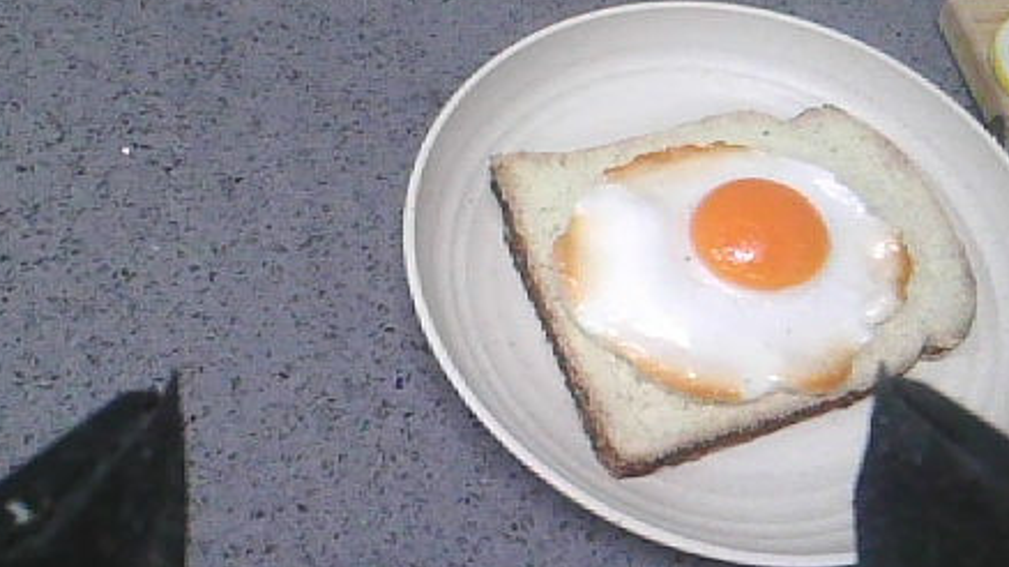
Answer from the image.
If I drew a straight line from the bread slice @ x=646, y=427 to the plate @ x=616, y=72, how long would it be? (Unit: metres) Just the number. 0.137
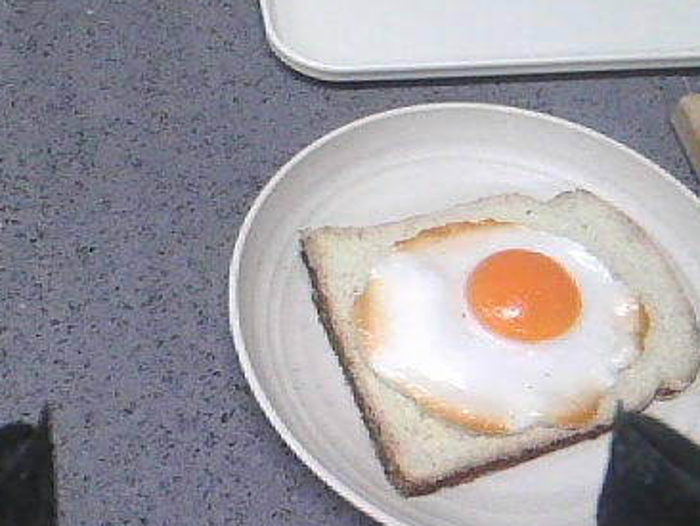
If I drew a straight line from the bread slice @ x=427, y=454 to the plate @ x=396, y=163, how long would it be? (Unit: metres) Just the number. 0.136
